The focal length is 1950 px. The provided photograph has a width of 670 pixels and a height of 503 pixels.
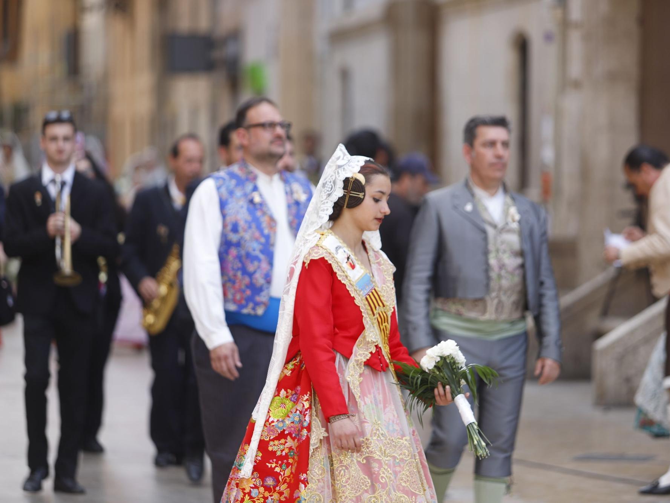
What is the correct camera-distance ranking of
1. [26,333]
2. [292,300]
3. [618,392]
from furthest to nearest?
1. [618,392]
2. [26,333]
3. [292,300]

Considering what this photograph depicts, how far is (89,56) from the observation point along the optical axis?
75.5 meters

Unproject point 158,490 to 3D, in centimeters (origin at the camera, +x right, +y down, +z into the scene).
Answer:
(-111, 149, 1220)

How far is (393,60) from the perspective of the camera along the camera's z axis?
2902cm

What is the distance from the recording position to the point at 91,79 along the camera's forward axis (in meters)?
74.3

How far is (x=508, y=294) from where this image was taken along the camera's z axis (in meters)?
9.94

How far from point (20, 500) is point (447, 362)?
4.56 m

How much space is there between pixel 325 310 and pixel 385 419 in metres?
0.50

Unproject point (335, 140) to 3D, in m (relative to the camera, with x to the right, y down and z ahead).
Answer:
(0.00, -1.89, 33.32)

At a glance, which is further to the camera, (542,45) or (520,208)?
(542,45)

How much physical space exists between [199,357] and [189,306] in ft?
1.42

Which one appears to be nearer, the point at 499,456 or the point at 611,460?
the point at 499,456

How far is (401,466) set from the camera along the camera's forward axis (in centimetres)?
766

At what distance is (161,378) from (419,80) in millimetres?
15556

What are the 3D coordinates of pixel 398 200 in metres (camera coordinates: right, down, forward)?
(0.43, -0.34, 13.27)

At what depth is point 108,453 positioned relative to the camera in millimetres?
14180

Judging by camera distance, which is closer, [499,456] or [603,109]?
[499,456]

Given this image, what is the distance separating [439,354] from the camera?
7.69 meters

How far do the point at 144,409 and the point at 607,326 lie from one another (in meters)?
4.81

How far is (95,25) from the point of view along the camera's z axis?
239ft

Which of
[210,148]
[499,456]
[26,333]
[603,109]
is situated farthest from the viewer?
[210,148]

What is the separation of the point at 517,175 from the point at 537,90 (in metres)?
1.37

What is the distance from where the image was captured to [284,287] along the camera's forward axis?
7955 mm
